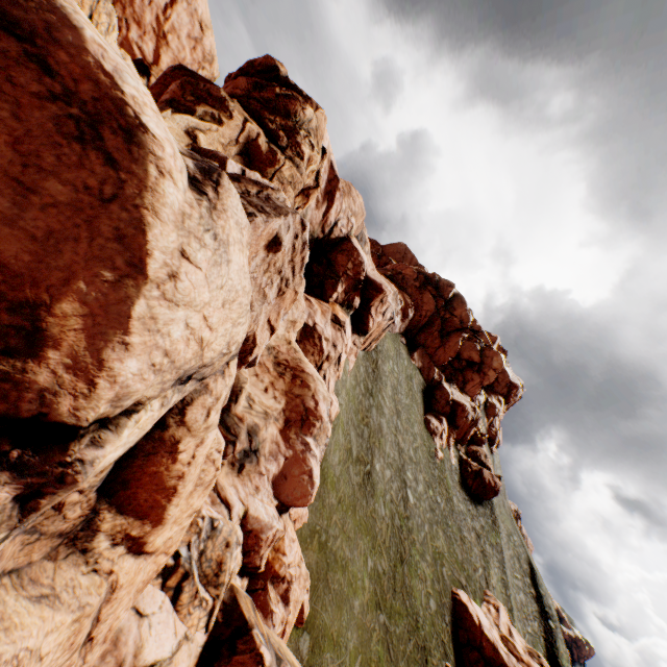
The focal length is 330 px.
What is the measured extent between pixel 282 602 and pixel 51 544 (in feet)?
45.7

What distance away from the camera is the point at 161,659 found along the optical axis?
7.37 metres

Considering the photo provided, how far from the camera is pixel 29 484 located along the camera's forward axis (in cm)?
259

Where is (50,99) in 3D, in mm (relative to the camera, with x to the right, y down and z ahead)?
(-2390, -1976, 2816)

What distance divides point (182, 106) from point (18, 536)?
12.7 meters

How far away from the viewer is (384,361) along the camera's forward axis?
3697cm

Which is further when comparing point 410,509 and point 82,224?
point 410,509

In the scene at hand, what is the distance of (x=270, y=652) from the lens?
1000 cm

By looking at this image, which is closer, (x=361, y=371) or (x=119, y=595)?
(x=119, y=595)

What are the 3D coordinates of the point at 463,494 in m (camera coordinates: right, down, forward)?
(17.76, 22.04, 45.66)

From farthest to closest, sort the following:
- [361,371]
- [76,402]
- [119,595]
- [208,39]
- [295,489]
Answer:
[208,39] > [361,371] > [295,489] > [119,595] > [76,402]

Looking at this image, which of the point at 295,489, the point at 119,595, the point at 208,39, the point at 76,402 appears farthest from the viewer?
the point at 208,39

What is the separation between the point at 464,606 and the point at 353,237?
35.5 metres

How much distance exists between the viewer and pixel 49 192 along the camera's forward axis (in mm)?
2670

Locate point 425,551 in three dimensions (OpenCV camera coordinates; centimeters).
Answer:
(878, 2079, 3175)

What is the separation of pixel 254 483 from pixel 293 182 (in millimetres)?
13526

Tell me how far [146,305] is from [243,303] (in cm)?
163

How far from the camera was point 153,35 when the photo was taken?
52531 millimetres

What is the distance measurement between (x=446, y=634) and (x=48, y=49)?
40.1 meters

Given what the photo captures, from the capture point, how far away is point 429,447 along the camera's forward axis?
4328 centimetres

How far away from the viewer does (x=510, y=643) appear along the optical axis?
31.9 m

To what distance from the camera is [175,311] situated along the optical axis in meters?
3.36

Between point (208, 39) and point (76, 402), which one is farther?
point (208, 39)
